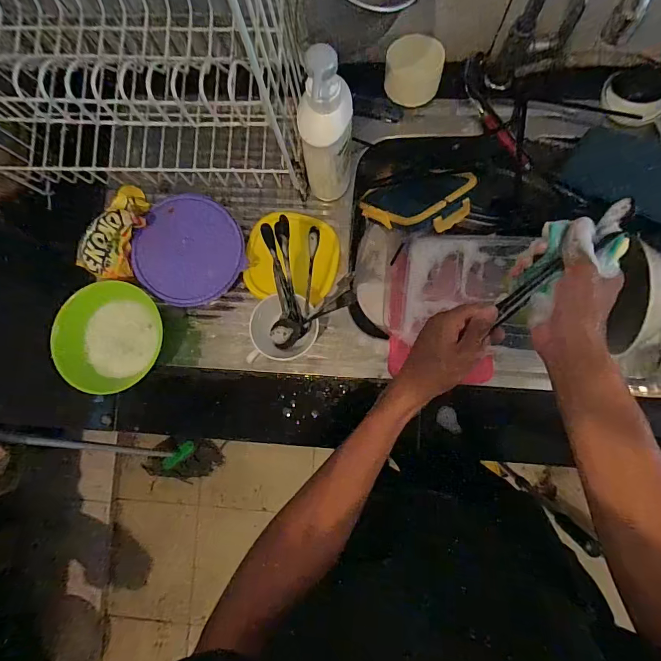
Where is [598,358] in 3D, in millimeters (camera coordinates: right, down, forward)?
(230, 24, 332)

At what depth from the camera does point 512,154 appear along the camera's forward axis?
0.556 meters

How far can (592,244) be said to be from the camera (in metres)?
0.363

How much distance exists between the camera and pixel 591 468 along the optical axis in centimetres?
32.1

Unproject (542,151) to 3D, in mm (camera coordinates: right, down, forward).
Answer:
(306, -258, 556)

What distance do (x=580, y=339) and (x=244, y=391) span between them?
1.415 feet

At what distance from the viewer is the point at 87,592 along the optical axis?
1.267 metres

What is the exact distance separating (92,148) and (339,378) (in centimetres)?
49.1

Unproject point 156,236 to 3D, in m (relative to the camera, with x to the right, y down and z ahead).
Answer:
(-0.241, -0.131, 0.536)

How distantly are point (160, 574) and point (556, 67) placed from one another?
5.777ft

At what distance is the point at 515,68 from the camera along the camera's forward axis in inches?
22.36

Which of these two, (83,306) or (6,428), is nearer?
(83,306)

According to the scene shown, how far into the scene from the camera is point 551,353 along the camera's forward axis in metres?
0.360

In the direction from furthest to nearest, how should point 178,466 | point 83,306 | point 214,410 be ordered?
point 178,466, point 214,410, point 83,306

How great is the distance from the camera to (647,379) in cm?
53.2

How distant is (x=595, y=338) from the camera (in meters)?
0.335

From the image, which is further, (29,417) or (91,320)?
(29,417)

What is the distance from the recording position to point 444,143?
611 millimetres

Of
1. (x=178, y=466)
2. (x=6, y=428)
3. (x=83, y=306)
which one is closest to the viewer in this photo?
(x=83, y=306)

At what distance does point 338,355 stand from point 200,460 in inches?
38.82

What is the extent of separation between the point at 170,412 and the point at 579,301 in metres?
0.533

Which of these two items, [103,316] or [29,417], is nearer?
[103,316]

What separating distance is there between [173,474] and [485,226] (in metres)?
1.276
